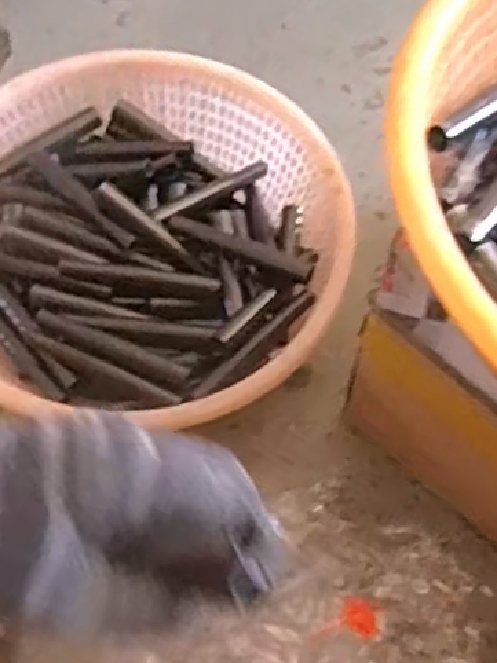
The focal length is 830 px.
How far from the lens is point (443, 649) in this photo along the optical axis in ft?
2.286

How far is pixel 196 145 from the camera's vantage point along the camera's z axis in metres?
0.928

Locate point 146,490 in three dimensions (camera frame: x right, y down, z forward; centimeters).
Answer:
(-3.2, 5.0, 25.8)

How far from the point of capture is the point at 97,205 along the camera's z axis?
802 millimetres

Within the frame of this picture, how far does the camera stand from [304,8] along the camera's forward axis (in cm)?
106.8

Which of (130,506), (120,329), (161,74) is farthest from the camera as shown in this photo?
(161,74)

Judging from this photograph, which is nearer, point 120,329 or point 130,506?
point 130,506

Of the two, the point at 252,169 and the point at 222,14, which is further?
the point at 222,14

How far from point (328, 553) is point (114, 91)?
0.514 m

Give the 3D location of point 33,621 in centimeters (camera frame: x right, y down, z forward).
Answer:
(-6.8, 9.2, 25.6)

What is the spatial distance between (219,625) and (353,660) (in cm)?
11.6

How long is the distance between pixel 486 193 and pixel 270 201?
45.8cm

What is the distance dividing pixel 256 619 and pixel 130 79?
0.552 m

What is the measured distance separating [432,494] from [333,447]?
0.357ft

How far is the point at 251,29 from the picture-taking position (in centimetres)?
105.9

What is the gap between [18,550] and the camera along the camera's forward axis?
9.94 inches

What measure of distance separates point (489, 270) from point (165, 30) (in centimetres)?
72.2

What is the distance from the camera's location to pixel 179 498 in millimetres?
261

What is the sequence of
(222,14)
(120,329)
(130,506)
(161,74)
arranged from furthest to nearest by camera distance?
1. (222,14)
2. (161,74)
3. (120,329)
4. (130,506)

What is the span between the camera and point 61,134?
35.06 inches

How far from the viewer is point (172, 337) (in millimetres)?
791

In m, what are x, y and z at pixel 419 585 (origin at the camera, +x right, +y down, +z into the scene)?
(0.148, 0.221, 0.692)
